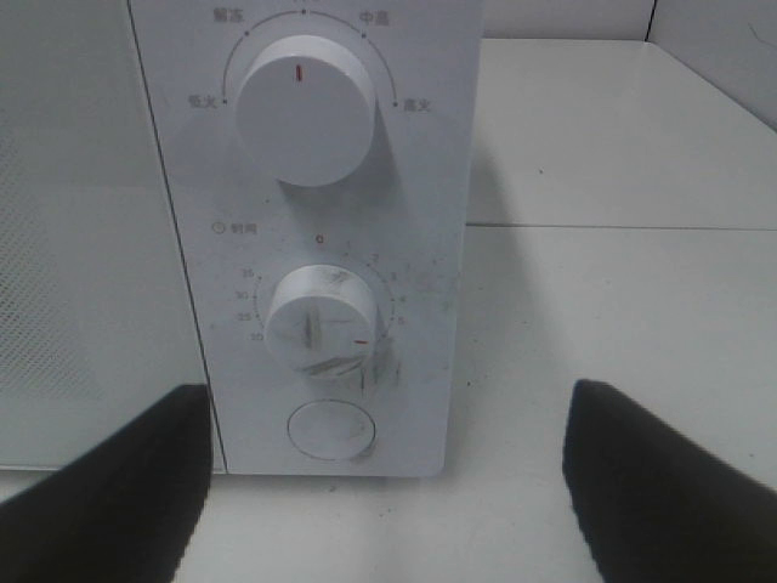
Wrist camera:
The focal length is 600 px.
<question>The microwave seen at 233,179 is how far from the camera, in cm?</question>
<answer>About 19 centimeters</answer>
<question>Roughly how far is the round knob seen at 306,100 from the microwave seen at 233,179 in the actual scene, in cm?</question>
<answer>About 4 centimeters</answer>
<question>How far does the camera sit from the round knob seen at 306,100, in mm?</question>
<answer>About 156 millimeters</answer>
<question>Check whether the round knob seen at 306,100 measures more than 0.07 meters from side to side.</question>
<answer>No</answer>
